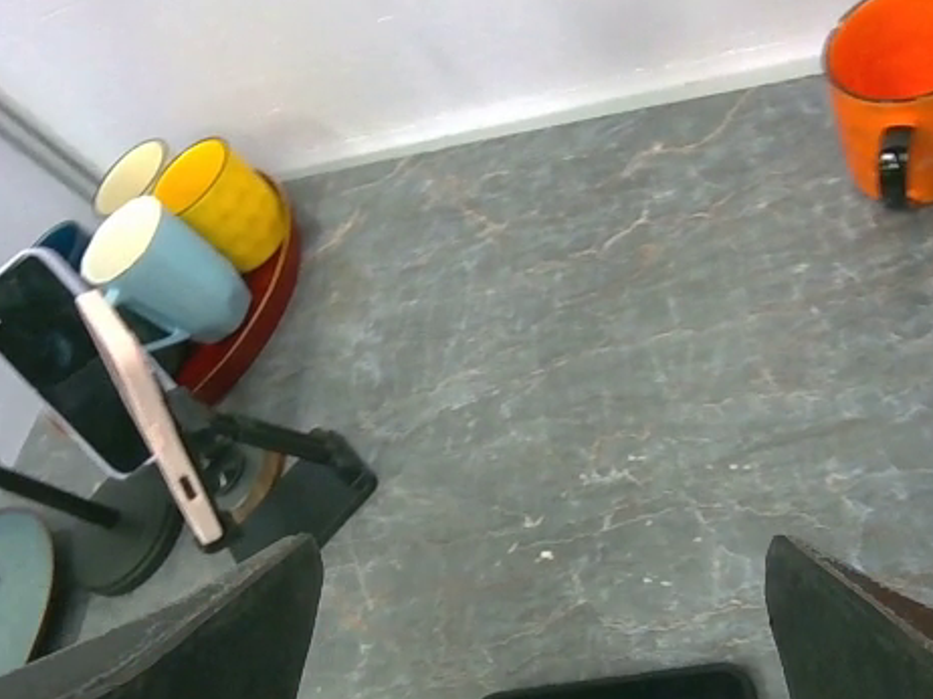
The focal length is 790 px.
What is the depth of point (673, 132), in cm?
56.3
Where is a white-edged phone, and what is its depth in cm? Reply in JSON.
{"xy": [122, 352], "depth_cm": 38.1}
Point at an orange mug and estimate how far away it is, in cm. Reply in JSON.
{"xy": [921, 110], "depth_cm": 38.2}
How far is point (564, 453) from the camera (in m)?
0.48
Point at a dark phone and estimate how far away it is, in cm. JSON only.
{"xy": [23, 312], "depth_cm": 50.5}
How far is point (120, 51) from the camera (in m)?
0.71
